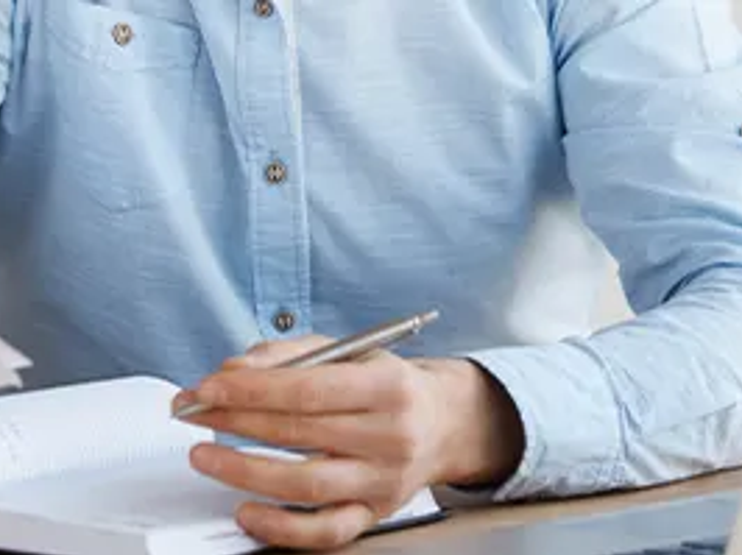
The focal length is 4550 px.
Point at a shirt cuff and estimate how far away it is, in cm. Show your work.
Location: (553, 422)
Edges: (545, 347), (559, 492)
Apparent size = sqrt((559 - 545)^2 + (492 - 347)^2) = 146 px
Physical size ≈ 6.7 cm
Depth = focal length * physical size / apparent size = 4550 * 6.7 / 146 = 208.8 cm
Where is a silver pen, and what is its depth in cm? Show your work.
Location: (347, 350)
Edges: (174, 414), (442, 313)
Apparent size = sqrt((442 - 174)^2 + (414 - 313)^2) = 286 px
Physical size ≈ 12.3 cm
Depth = focal length * physical size / apparent size = 4550 * 12.3 / 286 = 195.7 cm
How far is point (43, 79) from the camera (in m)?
2.56
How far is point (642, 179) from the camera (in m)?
2.42
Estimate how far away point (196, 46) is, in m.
2.54
